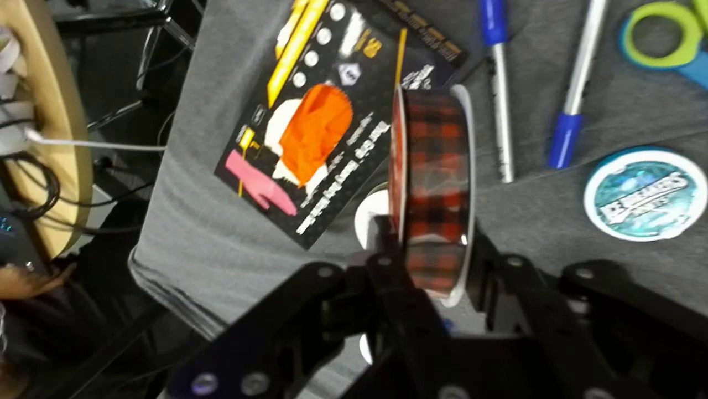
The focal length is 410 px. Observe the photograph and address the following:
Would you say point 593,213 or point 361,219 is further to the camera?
point 361,219

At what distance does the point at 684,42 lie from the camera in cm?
27.4

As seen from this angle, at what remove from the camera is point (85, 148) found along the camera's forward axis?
2.296 feet

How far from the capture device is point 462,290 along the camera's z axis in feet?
0.512

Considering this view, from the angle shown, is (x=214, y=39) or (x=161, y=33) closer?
(x=214, y=39)

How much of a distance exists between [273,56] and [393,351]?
0.311 m

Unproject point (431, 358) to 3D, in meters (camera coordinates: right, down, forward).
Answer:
(0.015, 0.030, 0.079)

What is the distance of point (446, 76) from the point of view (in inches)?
11.83

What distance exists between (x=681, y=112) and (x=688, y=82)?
21mm

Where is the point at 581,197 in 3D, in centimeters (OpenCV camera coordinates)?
(19.7, -0.3, 35.2)

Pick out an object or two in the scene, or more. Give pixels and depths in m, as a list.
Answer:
- ribbon spool (437, 172): 0.143 m

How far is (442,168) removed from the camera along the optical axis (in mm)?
143

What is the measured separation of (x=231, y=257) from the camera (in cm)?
57.3

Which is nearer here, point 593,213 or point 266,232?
point 593,213

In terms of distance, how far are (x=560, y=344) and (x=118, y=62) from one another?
6.237 ft

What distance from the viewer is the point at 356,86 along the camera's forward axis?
327 mm

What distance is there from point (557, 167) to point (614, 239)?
0.297ft

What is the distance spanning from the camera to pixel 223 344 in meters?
0.090
